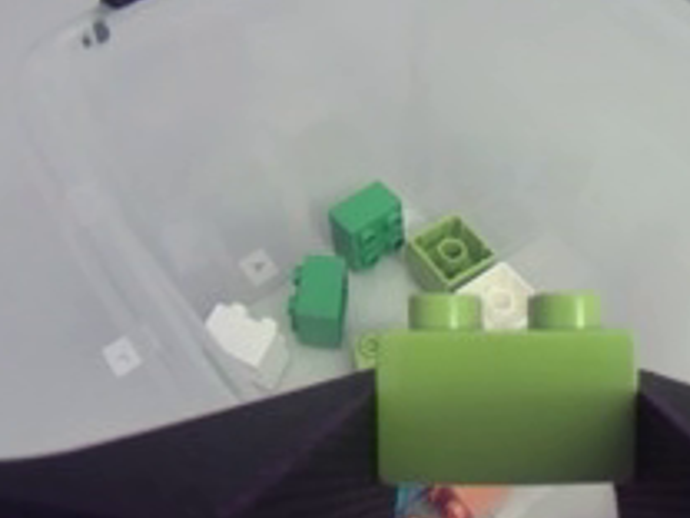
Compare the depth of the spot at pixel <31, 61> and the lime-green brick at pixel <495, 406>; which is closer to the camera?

lime-green brick at pixel <495, 406>

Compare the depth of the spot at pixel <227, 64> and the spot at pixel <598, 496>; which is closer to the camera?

spot at pixel <227, 64>

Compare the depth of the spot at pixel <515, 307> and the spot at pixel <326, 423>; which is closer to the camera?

spot at pixel <326, 423>

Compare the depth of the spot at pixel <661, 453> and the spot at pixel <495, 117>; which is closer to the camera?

spot at pixel <661, 453>

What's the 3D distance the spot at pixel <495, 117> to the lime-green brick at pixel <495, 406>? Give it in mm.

232

